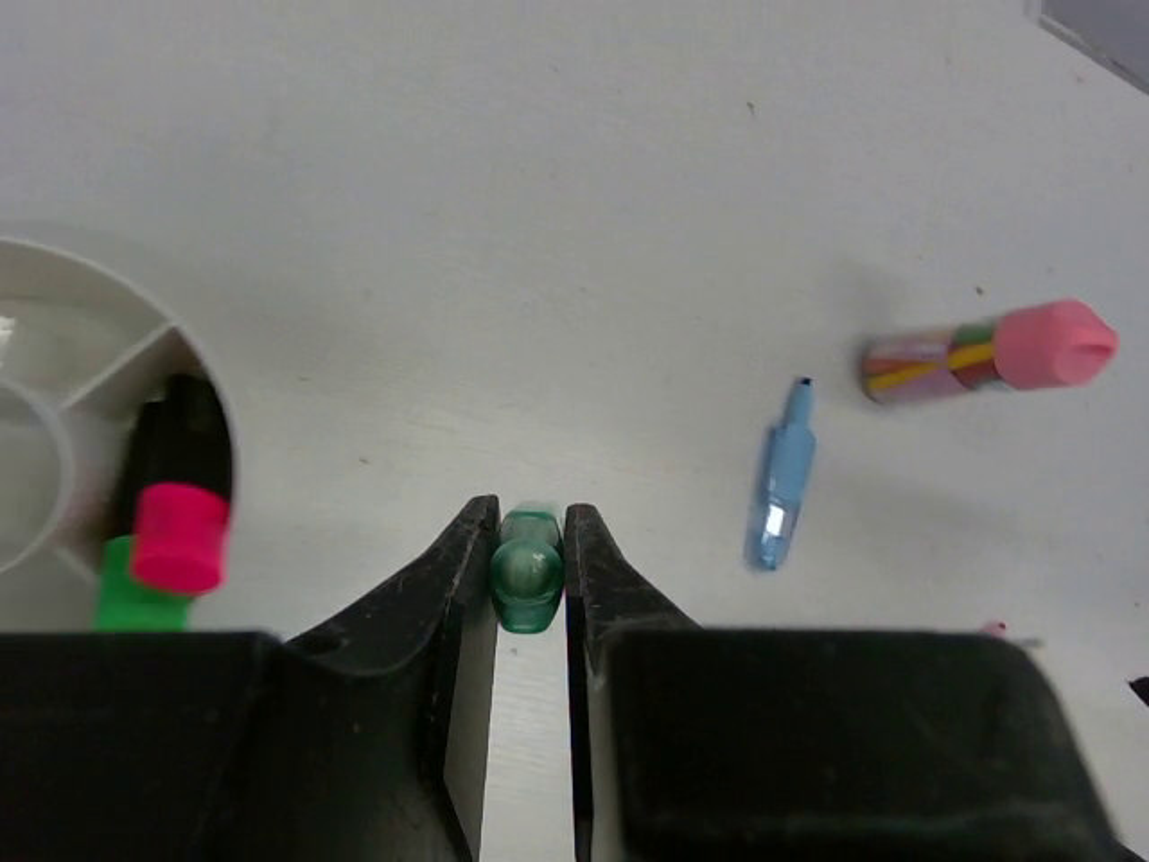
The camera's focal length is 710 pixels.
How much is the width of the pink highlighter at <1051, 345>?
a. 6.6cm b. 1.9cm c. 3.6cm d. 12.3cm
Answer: c
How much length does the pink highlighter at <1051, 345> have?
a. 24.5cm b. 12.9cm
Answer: b
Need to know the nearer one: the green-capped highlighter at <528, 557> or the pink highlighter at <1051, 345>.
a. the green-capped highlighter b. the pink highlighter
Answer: a
